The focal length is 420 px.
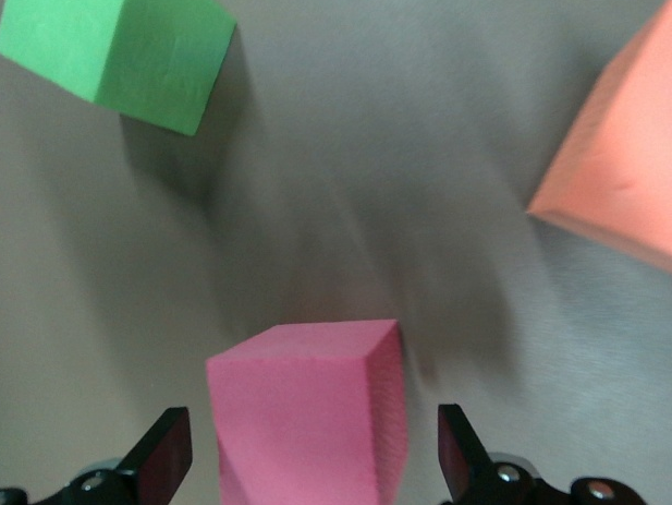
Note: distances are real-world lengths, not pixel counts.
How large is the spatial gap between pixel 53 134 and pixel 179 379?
158 millimetres

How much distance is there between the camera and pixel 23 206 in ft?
0.842

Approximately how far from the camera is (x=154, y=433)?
12.8 centimetres

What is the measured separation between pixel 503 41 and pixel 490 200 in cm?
6.2

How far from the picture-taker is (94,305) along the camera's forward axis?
242 millimetres

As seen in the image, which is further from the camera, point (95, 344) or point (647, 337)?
point (95, 344)

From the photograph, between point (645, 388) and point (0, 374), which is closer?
point (645, 388)

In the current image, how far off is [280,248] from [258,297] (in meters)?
0.027

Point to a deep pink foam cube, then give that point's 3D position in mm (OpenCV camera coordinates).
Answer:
(308,415), at (-8, 49, 127)

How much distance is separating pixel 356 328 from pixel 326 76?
0.365 ft

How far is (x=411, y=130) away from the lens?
0.582ft

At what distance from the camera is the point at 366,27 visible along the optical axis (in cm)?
18.1

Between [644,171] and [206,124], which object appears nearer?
[644,171]

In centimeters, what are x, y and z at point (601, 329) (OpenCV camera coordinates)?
(10.1, 3.0, 15.7)

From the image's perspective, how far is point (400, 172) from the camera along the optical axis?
0.180 metres

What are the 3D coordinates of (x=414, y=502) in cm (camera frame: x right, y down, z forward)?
(3.5, 11.2, 18.5)

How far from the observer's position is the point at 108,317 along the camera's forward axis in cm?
23.9

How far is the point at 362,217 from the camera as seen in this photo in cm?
18.7
